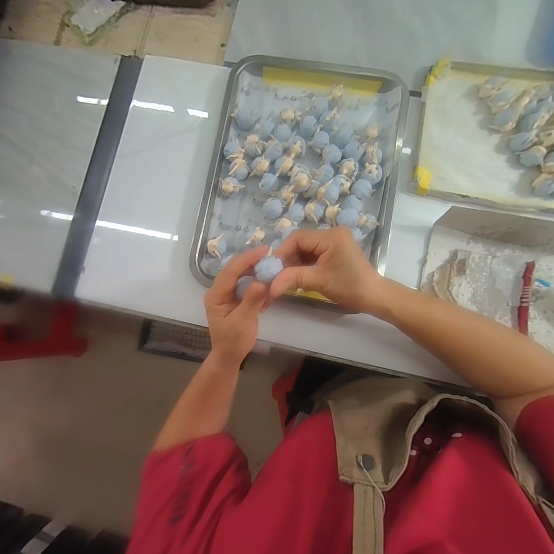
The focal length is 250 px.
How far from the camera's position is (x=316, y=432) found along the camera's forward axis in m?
0.26

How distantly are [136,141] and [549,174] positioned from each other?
590 mm

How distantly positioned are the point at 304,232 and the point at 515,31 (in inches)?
19.85

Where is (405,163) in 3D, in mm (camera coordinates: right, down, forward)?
(183, -161, 359)

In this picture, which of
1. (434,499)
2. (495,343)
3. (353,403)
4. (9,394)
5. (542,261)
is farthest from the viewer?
(9,394)

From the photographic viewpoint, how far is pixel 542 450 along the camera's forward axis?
21.2 cm

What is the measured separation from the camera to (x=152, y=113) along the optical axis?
39.5 cm

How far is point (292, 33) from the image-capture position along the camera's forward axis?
0.41 m

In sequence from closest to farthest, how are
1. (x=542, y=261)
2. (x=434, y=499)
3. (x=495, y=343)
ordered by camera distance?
(x=434, y=499), (x=495, y=343), (x=542, y=261)

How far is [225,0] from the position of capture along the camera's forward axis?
0.42 m

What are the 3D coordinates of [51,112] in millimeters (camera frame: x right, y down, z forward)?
(-377, -275, 422)

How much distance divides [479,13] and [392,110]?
0.22m

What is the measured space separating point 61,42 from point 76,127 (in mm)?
175

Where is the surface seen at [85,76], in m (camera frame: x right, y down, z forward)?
(-0.322, -0.336, 0.423)

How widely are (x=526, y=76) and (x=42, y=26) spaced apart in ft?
2.60

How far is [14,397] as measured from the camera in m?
1.31

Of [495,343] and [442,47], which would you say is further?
[442,47]

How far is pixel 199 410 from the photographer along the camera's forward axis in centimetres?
30.0

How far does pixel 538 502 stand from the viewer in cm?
17.8

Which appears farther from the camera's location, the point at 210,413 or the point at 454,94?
the point at 454,94

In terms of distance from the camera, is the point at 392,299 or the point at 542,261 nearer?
the point at 392,299

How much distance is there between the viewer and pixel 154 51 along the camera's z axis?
42.4 centimetres

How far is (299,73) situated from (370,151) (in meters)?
0.17
